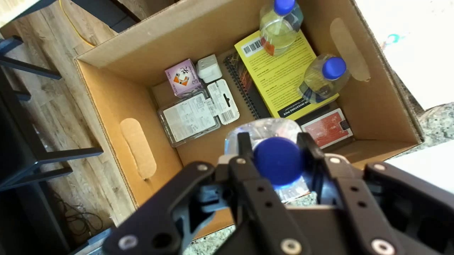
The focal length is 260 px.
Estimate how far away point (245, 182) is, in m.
0.103
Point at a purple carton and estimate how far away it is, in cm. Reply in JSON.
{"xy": [182, 75], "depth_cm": 55.7}
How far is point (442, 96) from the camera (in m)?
0.508
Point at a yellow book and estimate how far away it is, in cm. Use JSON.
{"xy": [276, 72], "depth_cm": 55.9}
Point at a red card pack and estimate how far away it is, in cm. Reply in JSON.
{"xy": [328, 129], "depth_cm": 56.7}
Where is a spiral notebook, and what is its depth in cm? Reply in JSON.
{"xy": [234, 63], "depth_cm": 59.9}
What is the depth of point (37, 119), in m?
1.577
